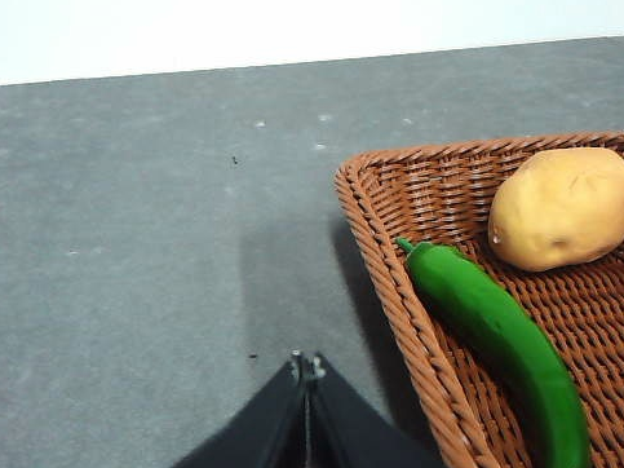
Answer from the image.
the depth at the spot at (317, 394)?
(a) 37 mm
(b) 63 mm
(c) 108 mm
c
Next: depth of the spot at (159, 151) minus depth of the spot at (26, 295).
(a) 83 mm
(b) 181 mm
b
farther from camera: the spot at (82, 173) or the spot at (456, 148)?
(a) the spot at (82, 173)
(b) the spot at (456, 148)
a
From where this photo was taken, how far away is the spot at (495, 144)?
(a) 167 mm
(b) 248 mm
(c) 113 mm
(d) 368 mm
d
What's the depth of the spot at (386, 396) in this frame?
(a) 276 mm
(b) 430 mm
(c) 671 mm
a
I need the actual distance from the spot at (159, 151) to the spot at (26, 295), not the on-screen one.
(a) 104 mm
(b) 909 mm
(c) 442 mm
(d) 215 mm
d
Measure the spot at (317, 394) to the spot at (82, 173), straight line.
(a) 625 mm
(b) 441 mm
b
